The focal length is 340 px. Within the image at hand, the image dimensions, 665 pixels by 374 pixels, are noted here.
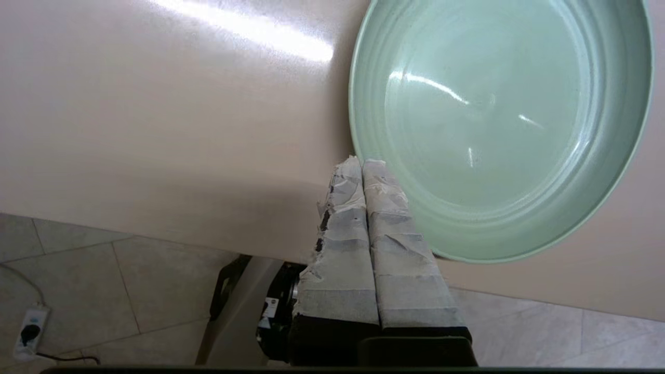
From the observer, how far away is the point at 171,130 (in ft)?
0.578

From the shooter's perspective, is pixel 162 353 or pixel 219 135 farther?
pixel 162 353

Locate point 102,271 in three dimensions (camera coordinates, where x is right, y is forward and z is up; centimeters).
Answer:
(-70.8, 101.9, -24.2)

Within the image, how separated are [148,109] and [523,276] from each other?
0.901ft

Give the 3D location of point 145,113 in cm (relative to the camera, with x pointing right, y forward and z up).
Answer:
(-9.6, 17.1, 4.0)

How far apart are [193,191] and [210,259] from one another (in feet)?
3.247

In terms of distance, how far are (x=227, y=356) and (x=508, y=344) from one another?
1076 mm

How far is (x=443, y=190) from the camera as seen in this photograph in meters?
0.218

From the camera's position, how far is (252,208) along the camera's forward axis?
19.5cm

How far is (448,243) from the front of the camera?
209 millimetres

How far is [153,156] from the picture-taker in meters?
0.177

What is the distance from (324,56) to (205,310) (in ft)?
3.725

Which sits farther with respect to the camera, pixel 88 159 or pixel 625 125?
pixel 625 125

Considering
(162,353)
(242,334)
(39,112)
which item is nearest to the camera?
(39,112)

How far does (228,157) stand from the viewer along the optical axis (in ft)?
0.609

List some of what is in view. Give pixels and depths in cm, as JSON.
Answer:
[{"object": "plate", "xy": [499, 124], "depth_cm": 21.9}]

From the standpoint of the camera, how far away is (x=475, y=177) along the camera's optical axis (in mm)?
221

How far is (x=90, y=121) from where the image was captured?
16.6 centimetres
